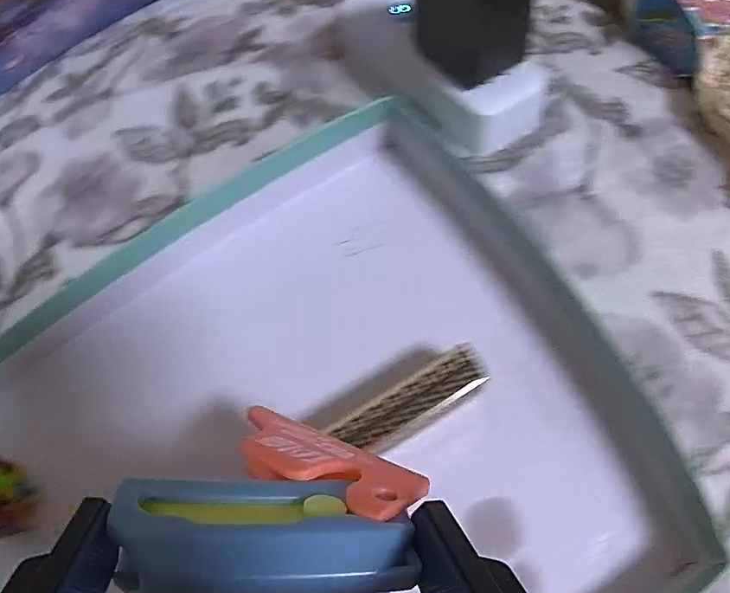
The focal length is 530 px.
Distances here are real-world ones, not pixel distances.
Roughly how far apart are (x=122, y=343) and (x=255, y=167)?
0.323 ft

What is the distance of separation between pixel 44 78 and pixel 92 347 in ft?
0.817

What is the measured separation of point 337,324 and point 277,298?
0.029 m

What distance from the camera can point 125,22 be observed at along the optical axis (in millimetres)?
340

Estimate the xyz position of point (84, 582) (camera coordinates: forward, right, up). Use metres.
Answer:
(0.077, -0.050, -0.052)

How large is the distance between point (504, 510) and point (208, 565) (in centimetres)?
12.1

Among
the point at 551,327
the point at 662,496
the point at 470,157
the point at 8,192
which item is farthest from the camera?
the point at 8,192

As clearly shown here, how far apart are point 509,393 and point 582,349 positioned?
0.108 feet

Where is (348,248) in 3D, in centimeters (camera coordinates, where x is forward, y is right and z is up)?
(22.9, -0.7, 2.0)

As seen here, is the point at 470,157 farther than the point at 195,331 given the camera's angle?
Yes

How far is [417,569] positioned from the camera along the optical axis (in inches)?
3.96

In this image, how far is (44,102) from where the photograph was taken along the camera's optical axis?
31.3cm

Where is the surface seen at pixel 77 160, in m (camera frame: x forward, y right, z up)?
(0.278, -0.167, 0.087)

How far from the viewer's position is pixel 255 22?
30.9 cm

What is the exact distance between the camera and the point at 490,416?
0.632ft

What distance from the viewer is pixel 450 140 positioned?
0.254 meters

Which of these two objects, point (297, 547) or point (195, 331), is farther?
point (195, 331)

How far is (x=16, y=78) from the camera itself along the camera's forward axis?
330 millimetres

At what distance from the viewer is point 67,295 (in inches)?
8.14

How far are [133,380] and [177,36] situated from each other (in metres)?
0.241

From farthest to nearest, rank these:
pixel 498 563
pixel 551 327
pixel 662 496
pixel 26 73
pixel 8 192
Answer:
pixel 26 73 → pixel 8 192 → pixel 551 327 → pixel 662 496 → pixel 498 563

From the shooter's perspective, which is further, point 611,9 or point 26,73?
point 26,73

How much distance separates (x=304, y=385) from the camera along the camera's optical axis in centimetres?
20.4
